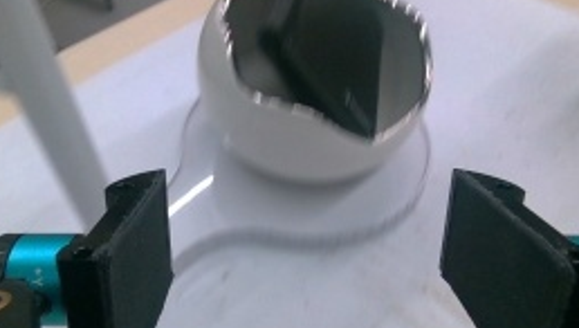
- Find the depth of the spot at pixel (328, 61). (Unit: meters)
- 0.236 meters.
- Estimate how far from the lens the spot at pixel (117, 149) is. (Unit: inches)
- 13.1 inches.
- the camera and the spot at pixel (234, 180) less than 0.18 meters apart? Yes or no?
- No.
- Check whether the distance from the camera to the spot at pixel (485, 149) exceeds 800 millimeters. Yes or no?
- No.
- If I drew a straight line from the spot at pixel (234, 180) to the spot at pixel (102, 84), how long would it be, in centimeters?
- 15.8 centimeters.
